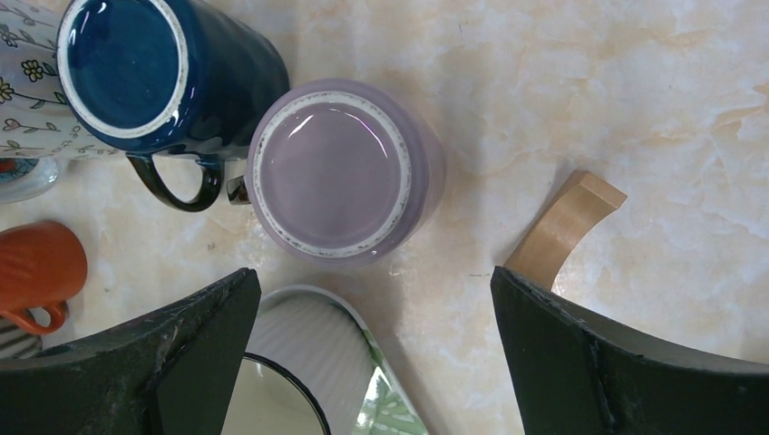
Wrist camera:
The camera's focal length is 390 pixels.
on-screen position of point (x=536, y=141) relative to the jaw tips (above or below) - above
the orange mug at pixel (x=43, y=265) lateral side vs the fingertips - left
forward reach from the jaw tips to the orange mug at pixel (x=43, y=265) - 7.4cm
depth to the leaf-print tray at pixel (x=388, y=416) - 26.4cm
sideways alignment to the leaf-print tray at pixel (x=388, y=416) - right 0.7cm
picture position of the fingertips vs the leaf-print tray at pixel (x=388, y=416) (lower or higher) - higher
